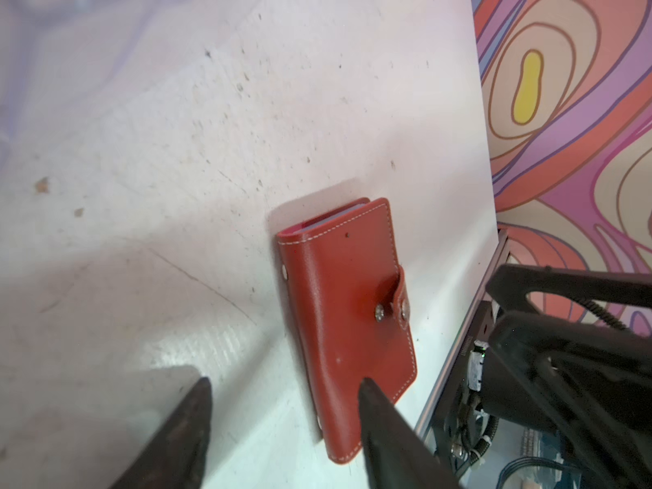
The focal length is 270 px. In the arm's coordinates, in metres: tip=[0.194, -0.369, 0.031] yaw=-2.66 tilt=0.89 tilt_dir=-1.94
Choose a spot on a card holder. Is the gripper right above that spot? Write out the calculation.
Card holder: at (344, 317)
Where the gripper would land: (246, 379)
Error right in the image ≈ 0.039 m
Error up in the image ≈ 0.020 m
Image right, in the arm's axes = (cos(yaw), sin(yaw)) = (cos(-2.66), sin(-2.66)) = (-0.886, -0.463)
Image up, in the arm's axes = (-sin(yaw), cos(yaw)) = (0.463, -0.886)
Move = error right × image right + error up × image up = 0.039 × (-0.886, -0.463) + 0.020 × (0.463, -0.886) = (-0.025, -0.036) m
Target = tip + move = (0.194, -0.369) + (-0.025, -0.036) = (0.169, -0.405) m
Distance to move = √((-0.025)² + (-0.036)²) = 0.044 m
Lined up (within 0.02 m)? 0.044 ≥ 0.02, so no
